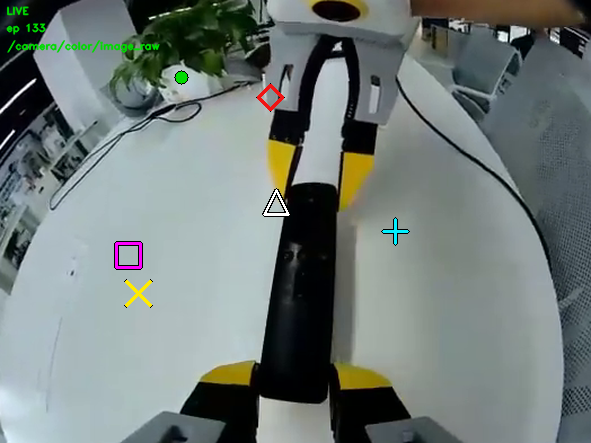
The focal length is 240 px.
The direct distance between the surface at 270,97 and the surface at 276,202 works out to 10.7 cm.
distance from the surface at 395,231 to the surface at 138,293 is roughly 25.1 cm
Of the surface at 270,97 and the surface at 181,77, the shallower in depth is the surface at 270,97.
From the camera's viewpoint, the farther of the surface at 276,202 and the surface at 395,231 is the surface at 276,202.
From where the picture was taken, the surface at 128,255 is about 23.3 cm away.
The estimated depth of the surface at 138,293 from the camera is 19.6 cm.
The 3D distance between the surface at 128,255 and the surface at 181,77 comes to 49.1 cm.
